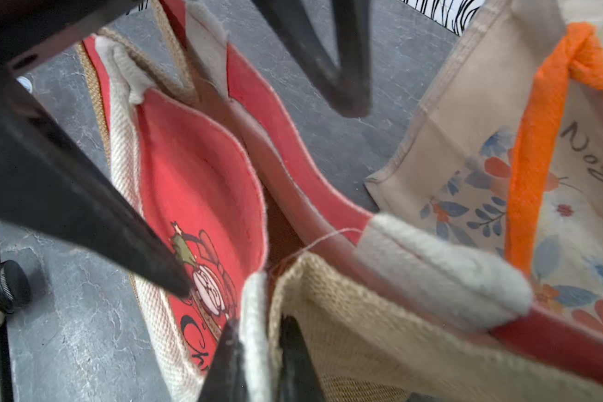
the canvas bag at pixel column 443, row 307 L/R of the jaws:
right
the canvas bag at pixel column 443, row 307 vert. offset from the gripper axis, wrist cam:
up 2 centimeters
